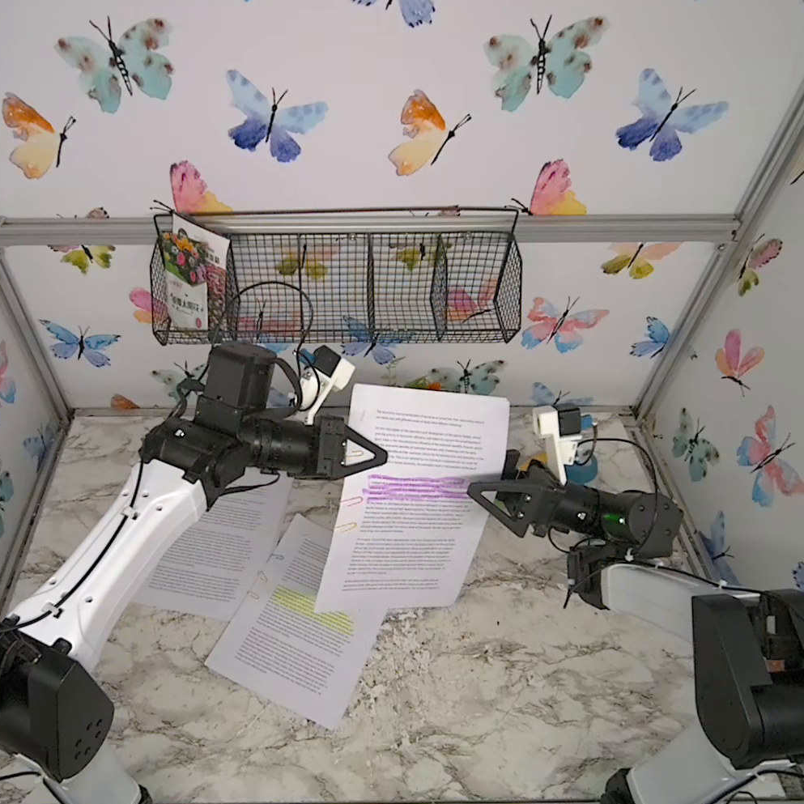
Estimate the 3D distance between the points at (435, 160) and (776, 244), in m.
0.519
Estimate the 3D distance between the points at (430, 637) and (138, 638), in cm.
44.5
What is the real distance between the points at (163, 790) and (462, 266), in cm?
88.3
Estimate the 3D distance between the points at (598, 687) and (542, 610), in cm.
13.3
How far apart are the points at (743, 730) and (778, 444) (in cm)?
60.7
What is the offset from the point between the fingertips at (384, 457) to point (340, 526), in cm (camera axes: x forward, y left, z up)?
0.7, 5.1, -8.1
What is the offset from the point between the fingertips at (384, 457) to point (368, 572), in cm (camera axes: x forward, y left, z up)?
5.9, 1.4, -14.3
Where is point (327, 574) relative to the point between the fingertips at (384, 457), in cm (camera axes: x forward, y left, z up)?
3.7, 6.6, -14.3
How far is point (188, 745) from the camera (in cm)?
83.6
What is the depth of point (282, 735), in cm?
84.0
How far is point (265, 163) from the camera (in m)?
0.893
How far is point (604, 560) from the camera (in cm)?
68.6
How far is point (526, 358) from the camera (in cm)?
117.1
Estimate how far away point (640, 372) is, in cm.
118.1
